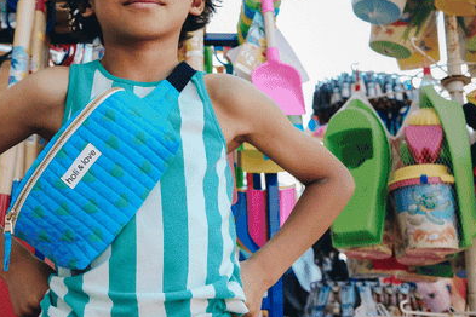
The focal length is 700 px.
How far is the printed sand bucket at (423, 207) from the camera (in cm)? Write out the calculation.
Endpoints: (419, 163), (427, 264)
Physical size ≈ 25.7 cm
Apparent size = sqrt((427 - 419)^2 + (264 - 163)^2) = 101 px
Depth = focal length * physical size / apparent size = 700 * 25.7 / 101 = 178.1 cm
